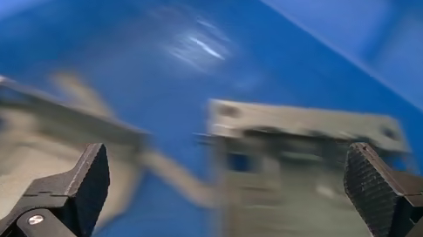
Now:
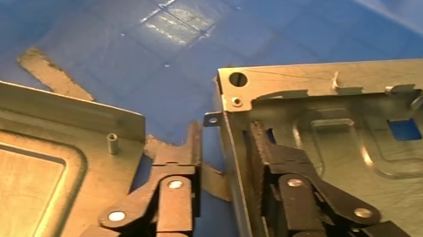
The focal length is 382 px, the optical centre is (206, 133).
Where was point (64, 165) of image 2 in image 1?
hidden
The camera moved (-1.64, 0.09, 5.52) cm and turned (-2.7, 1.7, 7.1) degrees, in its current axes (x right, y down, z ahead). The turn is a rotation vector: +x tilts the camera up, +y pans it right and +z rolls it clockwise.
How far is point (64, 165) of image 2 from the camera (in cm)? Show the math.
Same point in image 1: hidden, so can't triangulate
Estimated depth ≈ 21.2 cm
